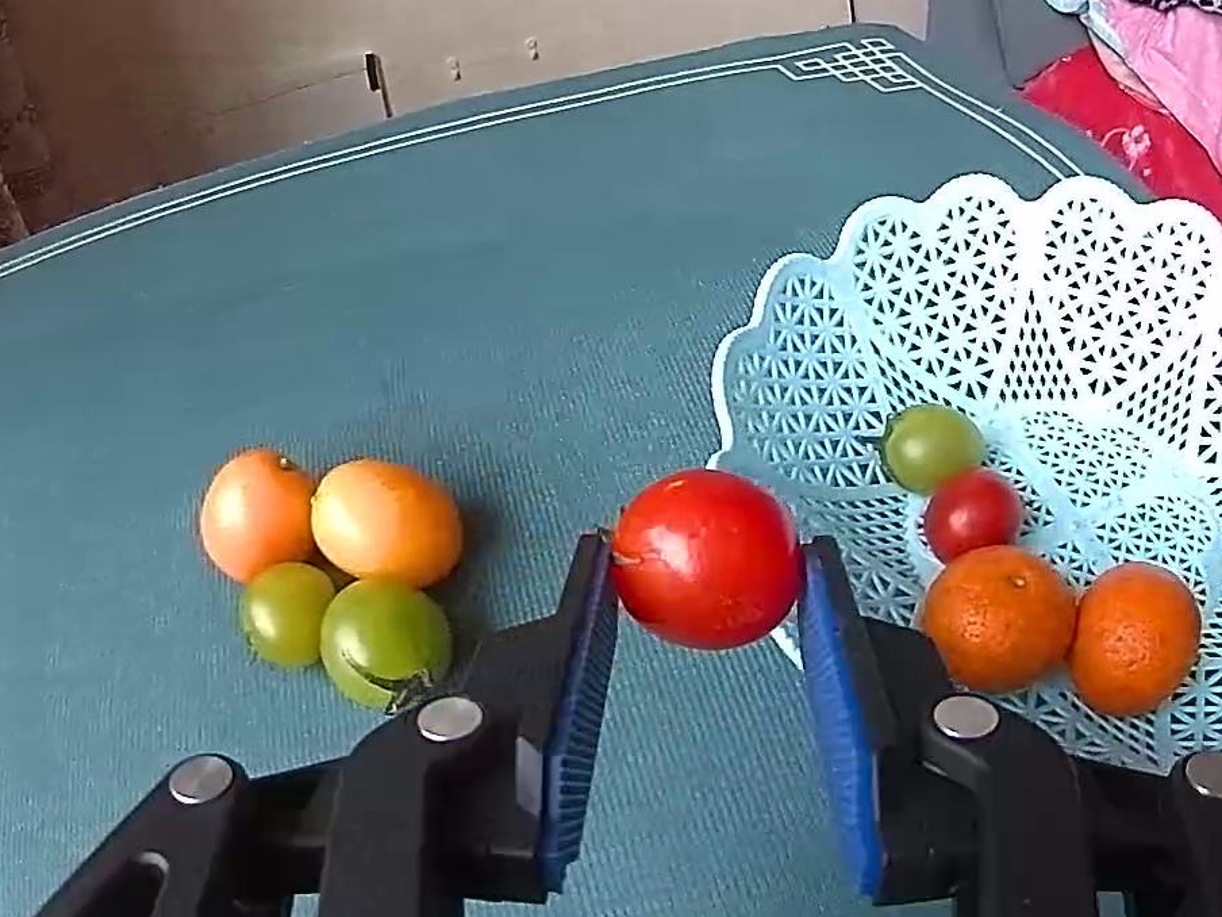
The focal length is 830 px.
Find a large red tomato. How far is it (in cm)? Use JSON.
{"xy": [707, 575], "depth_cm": 11.1}
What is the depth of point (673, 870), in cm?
17.1
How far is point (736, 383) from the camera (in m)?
0.22
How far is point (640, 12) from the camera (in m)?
1.40
